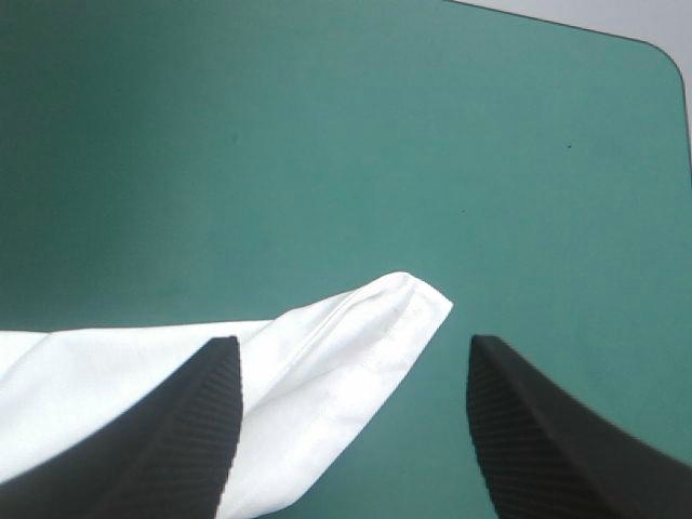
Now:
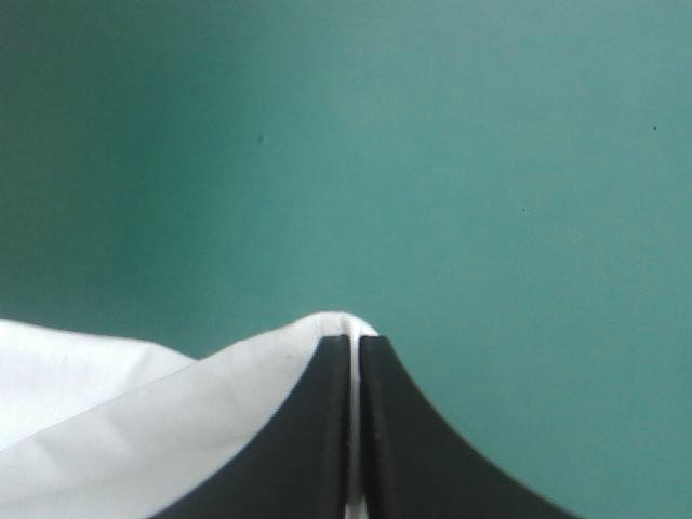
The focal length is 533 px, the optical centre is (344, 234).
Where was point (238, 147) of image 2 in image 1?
[215, 145]
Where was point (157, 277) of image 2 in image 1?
[140, 265]
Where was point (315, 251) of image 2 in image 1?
[289, 244]
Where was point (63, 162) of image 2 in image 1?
[40, 151]
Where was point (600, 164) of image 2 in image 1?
[531, 177]
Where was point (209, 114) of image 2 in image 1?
[186, 111]
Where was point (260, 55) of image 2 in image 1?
[234, 58]
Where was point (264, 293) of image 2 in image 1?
[243, 282]
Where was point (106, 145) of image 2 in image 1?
[84, 136]
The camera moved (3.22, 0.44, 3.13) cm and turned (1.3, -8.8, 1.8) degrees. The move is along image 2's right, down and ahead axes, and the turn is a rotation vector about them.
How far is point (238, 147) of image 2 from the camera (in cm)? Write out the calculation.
Same point in image 1: (215, 145)
Lens distortion: small
Corrected for the turn = (215, 145) rotated by (-1.3, 8.8, -1.8) degrees = (297, 162)
Parallax in x = 297 - 238 = 59 px
Pixels from centre = 297 - 344 = -47 px
Depth = (focal length * move right - pixels from centre * move ahead) / parallax = (533 * 3.22 - (-47) * 3.13) / 59 = (1716.26 - (-147.11)) / 59 = 1863.37 / 59 = 31.6 cm
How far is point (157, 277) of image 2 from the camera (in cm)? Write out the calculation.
Same point in image 1: (140, 265)
Lens distortion: small
Corrected for the turn = (140, 265) rotated by (-1.3, 8.8, -1.8) degrees = (230, 280)
Parallax in x = 230 - 157 = 73 px
Pixels from centre = 230 - 344 = -114 px
Depth = (focal length * move right - pixels from centre * move ahead) / parallax = (533 * 3.22 - (-114) * 3.13) / 73 = (1716.26 - (-356.82)) / 73 = 2073.08 / 73 = 28.4 cm
